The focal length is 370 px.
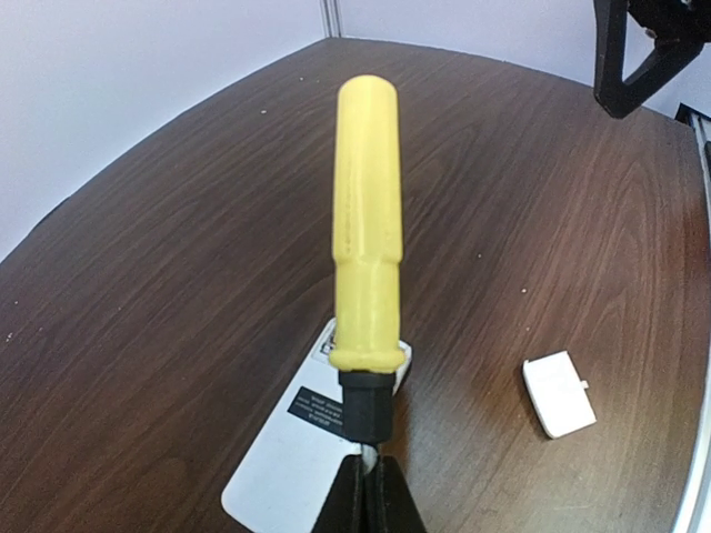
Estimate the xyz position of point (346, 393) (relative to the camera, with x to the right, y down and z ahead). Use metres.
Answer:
(-0.004, 0.027, 0.084)

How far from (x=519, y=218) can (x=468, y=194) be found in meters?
0.05

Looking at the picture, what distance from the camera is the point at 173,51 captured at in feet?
1.53

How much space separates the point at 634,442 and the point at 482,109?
385 mm

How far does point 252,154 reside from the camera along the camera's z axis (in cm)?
38.8

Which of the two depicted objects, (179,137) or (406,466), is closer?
(406,466)

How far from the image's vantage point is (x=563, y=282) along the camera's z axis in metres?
0.24

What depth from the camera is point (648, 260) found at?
0.24 m

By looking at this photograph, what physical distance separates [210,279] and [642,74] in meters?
0.30

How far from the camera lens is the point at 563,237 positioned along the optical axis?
0.27 metres

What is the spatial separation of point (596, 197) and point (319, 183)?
10.17 inches

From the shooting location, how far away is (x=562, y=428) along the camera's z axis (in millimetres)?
177

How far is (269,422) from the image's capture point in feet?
0.61

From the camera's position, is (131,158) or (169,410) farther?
(131,158)

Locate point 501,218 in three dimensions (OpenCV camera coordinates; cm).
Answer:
(11.0, -4.8, 28.7)

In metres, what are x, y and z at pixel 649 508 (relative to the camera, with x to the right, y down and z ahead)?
(0.159, 0.129, 0.139)

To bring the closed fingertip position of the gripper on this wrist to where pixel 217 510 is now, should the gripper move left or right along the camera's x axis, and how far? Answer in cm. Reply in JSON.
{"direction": "left", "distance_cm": 8.4}

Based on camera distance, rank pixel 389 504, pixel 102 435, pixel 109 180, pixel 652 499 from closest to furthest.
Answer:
pixel 389 504 < pixel 652 499 < pixel 102 435 < pixel 109 180

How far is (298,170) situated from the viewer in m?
0.36

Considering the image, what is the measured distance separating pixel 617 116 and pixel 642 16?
0.06 metres

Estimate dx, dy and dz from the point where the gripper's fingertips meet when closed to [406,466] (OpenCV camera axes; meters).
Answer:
(0.021, 0.047, 0.087)

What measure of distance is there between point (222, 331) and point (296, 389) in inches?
3.26

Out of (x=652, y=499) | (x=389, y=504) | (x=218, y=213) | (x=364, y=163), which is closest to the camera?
(x=389, y=504)

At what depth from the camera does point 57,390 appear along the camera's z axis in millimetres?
223

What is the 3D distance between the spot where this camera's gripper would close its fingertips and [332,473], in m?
0.09

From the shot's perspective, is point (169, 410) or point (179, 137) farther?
point (179, 137)

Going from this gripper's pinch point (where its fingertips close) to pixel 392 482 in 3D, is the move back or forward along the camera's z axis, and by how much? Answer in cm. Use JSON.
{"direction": "back", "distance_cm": 1.7}
